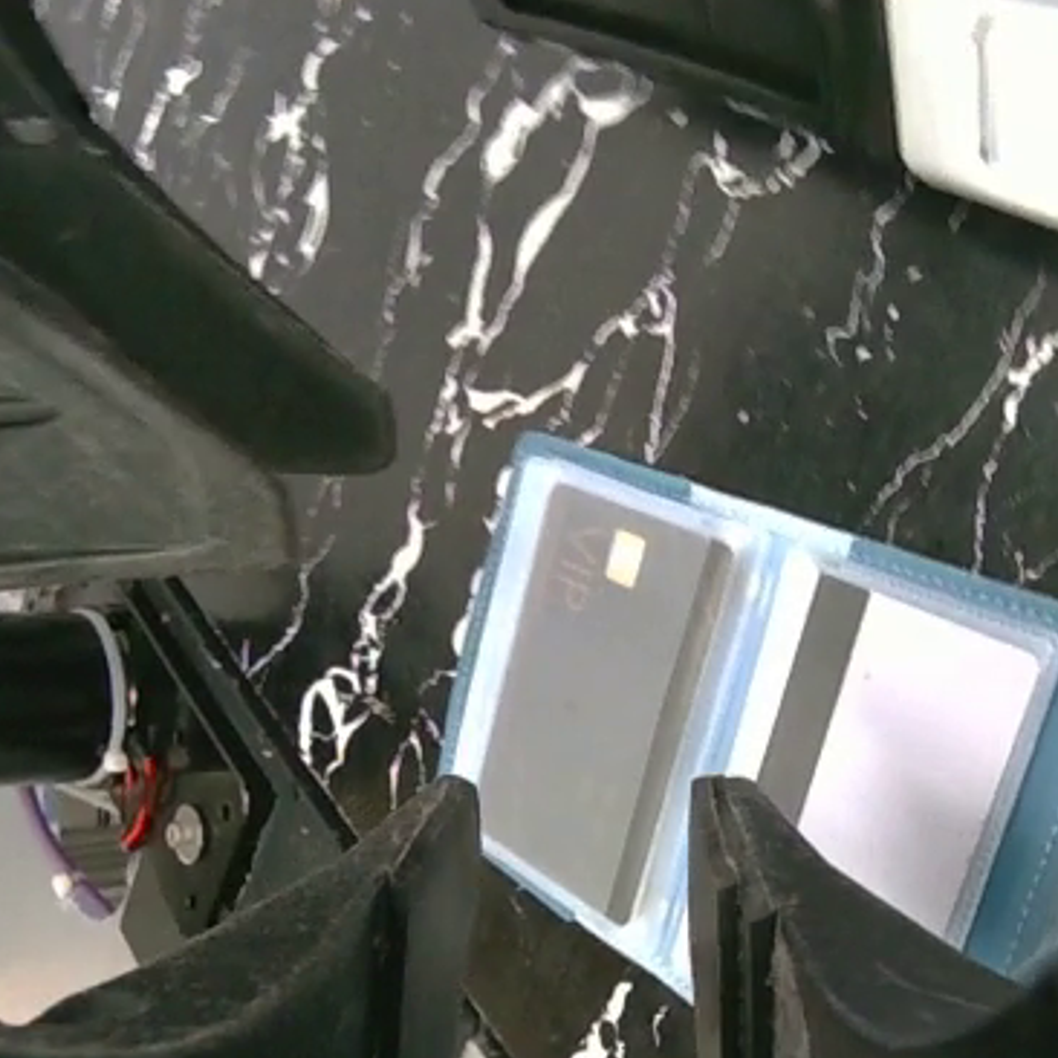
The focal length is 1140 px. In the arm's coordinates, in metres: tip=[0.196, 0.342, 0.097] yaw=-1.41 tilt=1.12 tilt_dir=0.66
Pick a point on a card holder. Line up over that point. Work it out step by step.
Card holder: pixel (672, 634)
Where the gripper would land: (885, 772)
Gap right in the picture: about -0.048 m
Gap up in the picture: about 0.027 m
Picture right, in the arm's axes = (cos(yaw), sin(yaw)) = (cos(-1.41), sin(-1.41)) = (0.160, -0.987)
Picture up, in the arm's axes = (-sin(yaw), cos(yaw)) = (0.987, 0.160)
Move = gap right * picture right + gap up * picture up = -0.048 * (0.160, -0.987) + 0.027 * (0.987, 0.160) = (0.019, 0.052) m
New position = tip + move = (0.196, 0.342) + (0.019, 0.052) = (0.215, 0.394) m
Distance to move = sqrt(0.019^2 + 0.052^2) = 0.055 m
Lined up to begin with (within 0.02 m)? 0.055 >= 0.02, so no
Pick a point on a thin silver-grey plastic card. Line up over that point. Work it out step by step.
Thin silver-grey plastic card: pixel (625, 585)
Where the gripper would land: (885, 772)
Gap right in the picture: about -0.062 m
Gap up in the picture: about 0.038 m
Picture right, in the arm's axes = (cos(yaw), sin(yaw)) = (cos(-1.41), sin(-1.41)) = (0.160, -0.987)
Picture up, in the arm's axes = (-sin(yaw), cos(yaw)) = (0.987, 0.160)
Move = gap right * picture right + gap up * picture up = -0.062 * (0.160, -0.987) + 0.038 * (0.987, 0.160) = (0.028, 0.067) m
New position = tip + move = (0.196, 0.342) + (0.028, 0.067) = (0.224, 0.409) m
Distance to move = sqrt(0.028^2 + 0.067^2) = 0.073 m
Lined up to begin with (within 0.02 m)? 0.073 >= 0.02, so no
